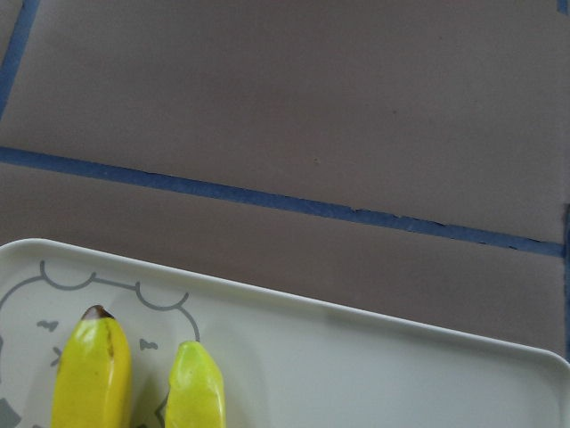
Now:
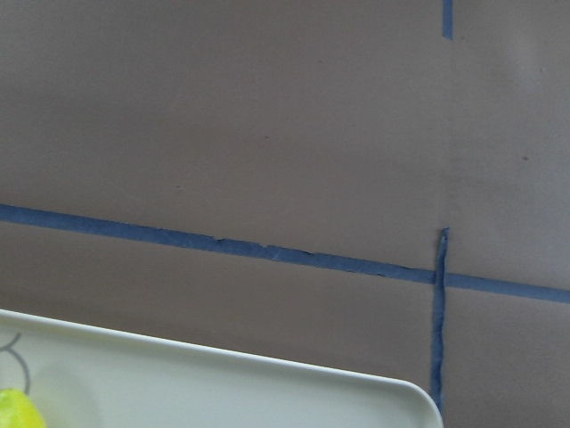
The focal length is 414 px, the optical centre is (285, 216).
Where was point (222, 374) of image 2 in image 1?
[369, 337]
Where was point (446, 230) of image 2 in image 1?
out of view
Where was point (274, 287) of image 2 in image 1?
[411, 257]
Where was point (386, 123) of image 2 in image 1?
[509, 99]
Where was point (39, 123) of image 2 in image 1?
[191, 101]
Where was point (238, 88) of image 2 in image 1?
[366, 67]
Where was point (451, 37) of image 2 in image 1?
[566, 13]
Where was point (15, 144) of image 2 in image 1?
[172, 121]
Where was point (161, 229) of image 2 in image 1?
[304, 200]
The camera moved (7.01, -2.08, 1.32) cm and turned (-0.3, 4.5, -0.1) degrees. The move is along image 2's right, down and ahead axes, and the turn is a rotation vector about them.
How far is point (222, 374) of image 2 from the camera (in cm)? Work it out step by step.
Same point in image 1: (369, 337)
Lens distortion: small
With the camera's turn undone = (369, 337) rotated by (0.3, -4.5, 0.1) degrees = (335, 333)
Disparity in x = 335 - 222 = 113 px
Pixels from centre = 335 - 285 = 50 px
Depth = (focal length · move right - pixels from centre · move ahead) / disparity = (414 · 7.01 - 50 · 1.32) / 113 = (2902.14 - 66) / 113 = 2836.14 / 113 = 25.1 cm
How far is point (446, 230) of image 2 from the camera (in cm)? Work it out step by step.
Same point in image 1: out of view, so can't triangulate
Estimated depth ≈ 31.4 cm
